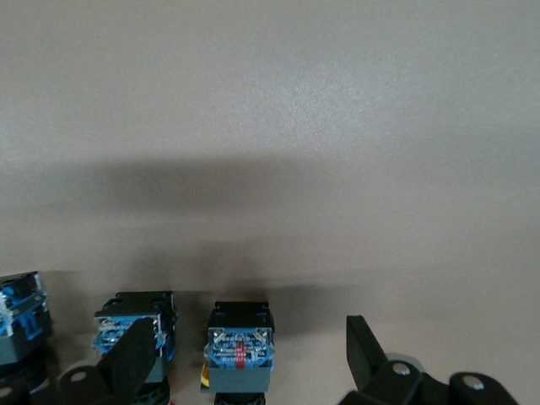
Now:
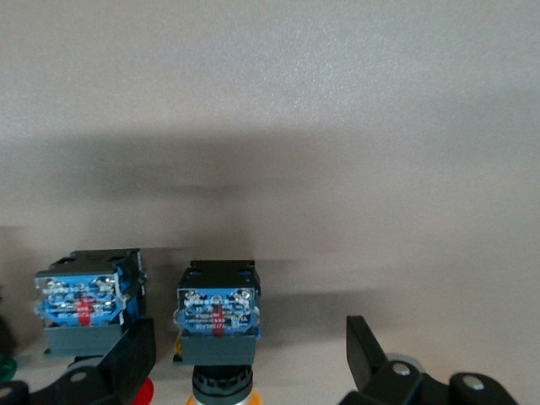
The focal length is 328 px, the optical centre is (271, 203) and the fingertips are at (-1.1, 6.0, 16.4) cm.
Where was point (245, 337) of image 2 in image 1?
[262, 369]
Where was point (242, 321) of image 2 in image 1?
[260, 355]
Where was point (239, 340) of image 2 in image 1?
[256, 371]
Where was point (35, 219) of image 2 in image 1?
[88, 265]
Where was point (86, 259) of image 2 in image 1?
[131, 300]
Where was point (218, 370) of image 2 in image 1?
[238, 397]
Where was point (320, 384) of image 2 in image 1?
out of view
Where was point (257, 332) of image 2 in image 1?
[271, 363]
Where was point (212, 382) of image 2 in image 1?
out of view
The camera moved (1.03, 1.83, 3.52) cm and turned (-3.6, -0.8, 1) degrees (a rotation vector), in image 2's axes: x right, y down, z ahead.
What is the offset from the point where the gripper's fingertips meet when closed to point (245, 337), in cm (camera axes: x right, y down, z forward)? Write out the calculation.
Same point in image 1: (262, 369)
Lens distortion: small
Corrected for the turn = (262, 369) rotated by (3.6, 0.8, -1) degrees = (269, 344)
Shift in x = 269 - 245 = 24 px
Pixels from centre = 269 - 271 = -2 px
Depth = (focal length × move right - pixels from centre × move ahead) / shift = (328 × 1.03 - (-2) × 3.52) / 24 = (337.84 - (-7.04)) / 24 = 344.88 / 24 = 14.4 cm
Right of the camera = (x - centre x) × depth / focal length = (245 - 271) × 14.4 / 328 = -1.1 cm
Down from the camera = (y - centre y) × depth / focal length = (337 - 203) × 14.4 / 328 = 5.9 cm
Offset = (right, down, depth) - fingertips = (-1.1, 5.9, 14.4) - (-1.1, 6.0, 16.4) = (0.0, -0.1, -2.0) cm
Is that point where the fingertips would close? yes
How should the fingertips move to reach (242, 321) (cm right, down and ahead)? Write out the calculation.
Same point in image 1: (260, 355)
Lens distortion: small
Corrected for the turn = (260, 355) rotated by (3.6, 0.8, -1) degrees = (267, 331)
Shift in x = 267 - 242 = 25 px
Pixels from centre = 267 - 271 = -4 px
Depth = (focal length × move right - pixels from centre × move ahead) / shift = (328 × 1.03 - (-4) × 3.52) / 25 = (337.84 - (-14.08)) / 25 = 351.92 / 25 = 14.1 cm
Right of the camera = (x - centre x) × depth / focal length = (242 - 271) × 14.1 / 328 = -1.2 cm
Down from the camera = (y - centre y) × depth / focal length = (321 - 203) × 14.1 / 328 = 5.1 cm
Offset = (right, down, depth) - fingertips = (-1.2, 5.1, 14.1) - (-1.1, 6.0, 16.4) = (-0.1, -0.9, -2.3) cm
Is that point where the fingertips would close? maybe
